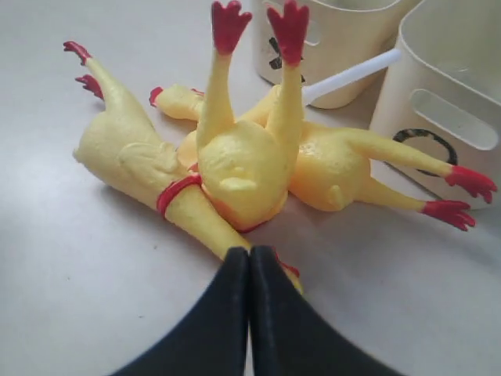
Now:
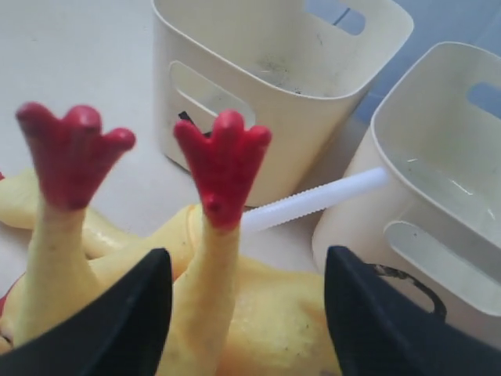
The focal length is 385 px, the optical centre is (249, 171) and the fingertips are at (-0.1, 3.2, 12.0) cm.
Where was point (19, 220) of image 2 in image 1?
[178, 111]
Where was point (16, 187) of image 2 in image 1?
[173, 92]
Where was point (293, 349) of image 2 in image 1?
[341, 164]
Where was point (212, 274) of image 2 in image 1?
[288, 96]
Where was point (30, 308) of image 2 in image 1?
[207, 112]
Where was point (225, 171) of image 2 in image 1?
[290, 31]
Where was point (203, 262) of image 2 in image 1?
[283, 90]
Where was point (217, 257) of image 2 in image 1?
[289, 84]
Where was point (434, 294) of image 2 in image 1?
[447, 144]
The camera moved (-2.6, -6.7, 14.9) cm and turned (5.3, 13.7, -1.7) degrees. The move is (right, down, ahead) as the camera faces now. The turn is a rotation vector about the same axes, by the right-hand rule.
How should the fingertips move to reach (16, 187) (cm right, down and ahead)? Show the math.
In image 1: (173, 92)
Lens distortion: small
Corrected for the turn = (173, 92) rotated by (-5.3, -13.7, 1.7) degrees = (75, 120)
Disparity in y = 120 - 187 = -67 px
Pixels from centre = 120 - 171 = -51 px
Depth = (focal length × move down - pixels from centre × move ahead) / disparity = (385 × (-6.7) - (-51) × 14.9) / (-67) = (-2579.5 - (-759.9)) / (-67) = -1819.6 / (-67) = 27.2 cm
Right of the camera ≈ -16.2 cm
Down from the camera ≈ 1.2 cm
Offset = (right, down, depth) - fingertips = (-16.2, 1.2, 27.2) - (-0.1, 3.2, 12.0) = (-16.1, -2.0, 15.2) cm
Is that point where the fingertips would close? no
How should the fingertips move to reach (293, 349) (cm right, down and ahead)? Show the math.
In image 1: (341, 164)
Lens distortion: small
Corrected for the turn = (341, 164) rotated by (-5.3, -13.7, 1.7) degrees = (247, 201)
Disparity in y = 201 - 349 = -148 px
Pixels from centre = 201 - 171 = 30 px
Depth = (focal length × move down - pixels from centre × move ahead) / disparity = (385 × (-6.7) - 30 × 14.9) / (-148) = (-2579.5 - 447) / (-148) = -3026.5 / (-148) = 20.4 cm
Right of the camera = (x - centre x) × depth / focal length = (293 - 249) × 20.4 / 385 = 2.3 cm
Down from the camera = (y - centre y) × depth / focal length = (349 - 171) × 20.4 / 385 = 9.4 cm
Offset = (right, down, depth) - fingertips = (2.3, 9.4, 20.4) - (-0.1, 3.2, 12.0) = (2.4, 6.2, 8.4) cm
Is that point where the fingertips would close? no
